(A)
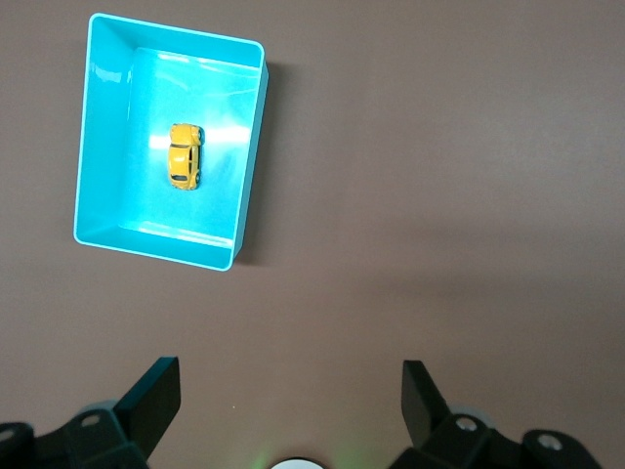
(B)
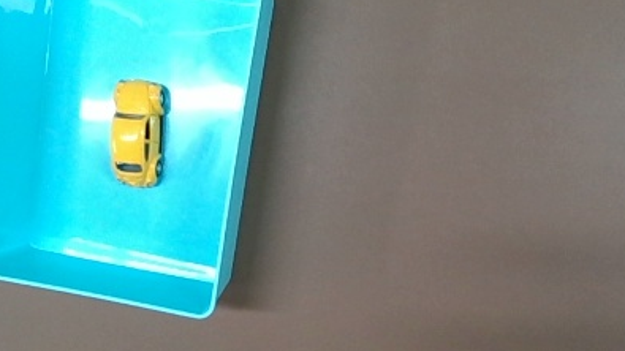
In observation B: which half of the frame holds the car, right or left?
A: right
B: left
B
